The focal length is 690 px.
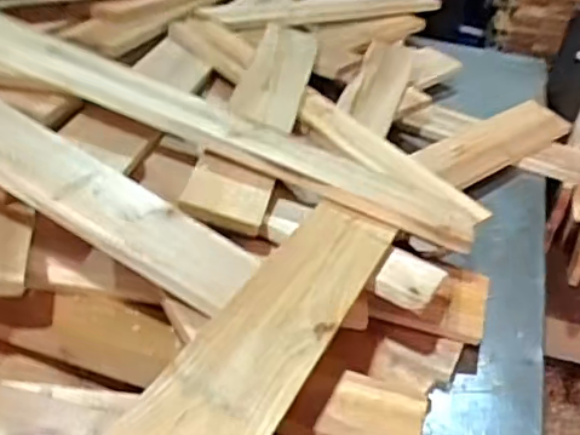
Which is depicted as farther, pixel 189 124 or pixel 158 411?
pixel 189 124

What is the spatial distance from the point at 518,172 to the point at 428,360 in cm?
42.6

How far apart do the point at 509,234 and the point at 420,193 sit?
20.7 centimetres

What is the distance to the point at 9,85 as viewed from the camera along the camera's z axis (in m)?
0.68

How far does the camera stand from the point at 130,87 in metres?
0.71

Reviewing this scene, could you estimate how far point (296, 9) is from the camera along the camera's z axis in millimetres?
1187

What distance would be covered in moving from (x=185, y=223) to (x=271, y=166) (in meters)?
0.14

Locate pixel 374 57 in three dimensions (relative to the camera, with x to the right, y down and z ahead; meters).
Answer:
(0.130, -0.246, 1.076)

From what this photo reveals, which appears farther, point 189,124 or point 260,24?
point 260,24

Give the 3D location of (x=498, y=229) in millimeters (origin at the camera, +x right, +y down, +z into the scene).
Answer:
(270, 16, 901)

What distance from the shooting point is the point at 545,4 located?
217.4cm

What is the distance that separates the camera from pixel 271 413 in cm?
43.8

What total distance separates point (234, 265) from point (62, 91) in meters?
0.27

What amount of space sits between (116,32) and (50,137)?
0.44 m

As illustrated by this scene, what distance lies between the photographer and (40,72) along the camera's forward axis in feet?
2.27

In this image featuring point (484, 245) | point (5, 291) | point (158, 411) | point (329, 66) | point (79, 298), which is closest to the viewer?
point (158, 411)

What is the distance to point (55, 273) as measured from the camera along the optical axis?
606mm

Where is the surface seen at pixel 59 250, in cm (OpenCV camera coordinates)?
(-20.4, 2.9, 61.1)

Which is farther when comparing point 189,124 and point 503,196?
point 503,196

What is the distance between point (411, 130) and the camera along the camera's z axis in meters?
1.08

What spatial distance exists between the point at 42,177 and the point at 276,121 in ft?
1.25

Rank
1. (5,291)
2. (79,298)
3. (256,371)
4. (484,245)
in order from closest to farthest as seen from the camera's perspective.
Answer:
1. (256,371)
2. (5,291)
3. (79,298)
4. (484,245)

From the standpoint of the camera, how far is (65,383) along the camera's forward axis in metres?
0.57
